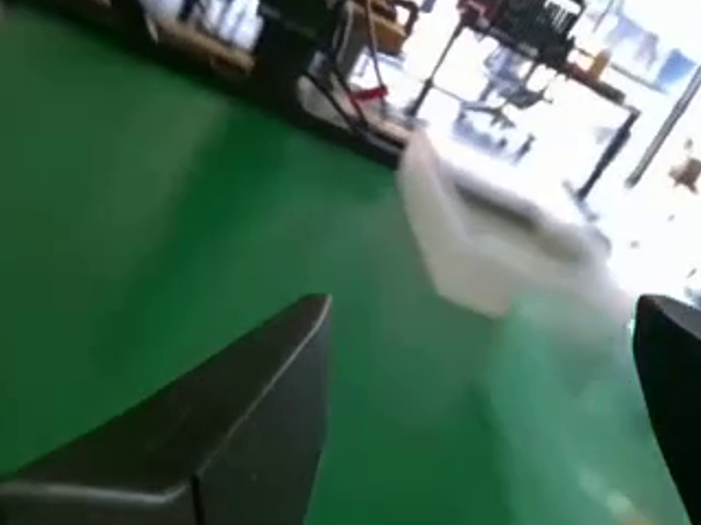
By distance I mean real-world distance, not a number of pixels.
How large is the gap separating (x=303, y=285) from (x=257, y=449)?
15.83 inches

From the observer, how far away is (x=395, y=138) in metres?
0.808

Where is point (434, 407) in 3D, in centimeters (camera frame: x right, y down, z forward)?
(5.0, 8.4, 41.9)

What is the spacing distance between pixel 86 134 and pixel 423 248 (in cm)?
27.5

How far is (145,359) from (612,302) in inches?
15.05

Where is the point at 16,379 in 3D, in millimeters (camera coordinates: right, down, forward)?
(-133, 46, 308)

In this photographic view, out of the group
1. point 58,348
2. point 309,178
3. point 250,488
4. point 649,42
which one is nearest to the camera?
point 250,488

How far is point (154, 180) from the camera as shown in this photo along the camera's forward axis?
20.06 inches

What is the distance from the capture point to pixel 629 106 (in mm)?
3750

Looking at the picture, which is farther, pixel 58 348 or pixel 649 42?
pixel 649 42

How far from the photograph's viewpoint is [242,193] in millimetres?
556

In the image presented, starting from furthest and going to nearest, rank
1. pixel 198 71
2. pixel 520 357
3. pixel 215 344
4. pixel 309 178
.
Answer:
pixel 198 71 > pixel 309 178 > pixel 520 357 > pixel 215 344

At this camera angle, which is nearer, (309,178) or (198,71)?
(309,178)

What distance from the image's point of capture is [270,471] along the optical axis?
78 millimetres

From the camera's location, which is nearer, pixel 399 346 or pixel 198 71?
pixel 399 346

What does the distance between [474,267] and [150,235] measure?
0.232 m

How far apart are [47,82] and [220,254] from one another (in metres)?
0.233

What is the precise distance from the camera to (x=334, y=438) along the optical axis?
1.181ft

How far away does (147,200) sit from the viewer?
18.95 inches

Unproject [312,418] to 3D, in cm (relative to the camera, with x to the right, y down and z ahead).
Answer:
(-0.5, 2.0, 9.5)

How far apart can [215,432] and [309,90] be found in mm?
732

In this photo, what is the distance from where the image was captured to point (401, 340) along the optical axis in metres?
0.468

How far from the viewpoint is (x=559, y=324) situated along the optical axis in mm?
471
